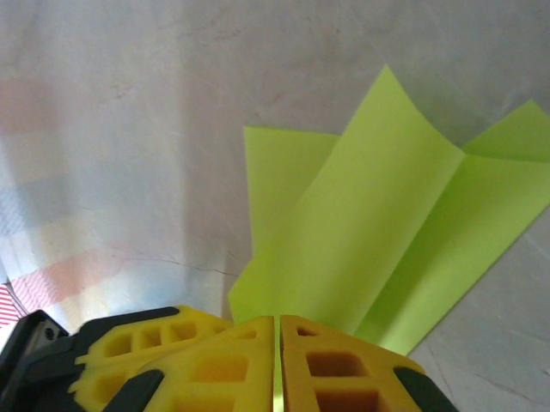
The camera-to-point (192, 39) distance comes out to 0.108 meters.
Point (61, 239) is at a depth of 0.282 meters.
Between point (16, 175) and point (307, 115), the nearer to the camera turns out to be point (307, 115).
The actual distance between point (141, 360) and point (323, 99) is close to 0.108 meters.
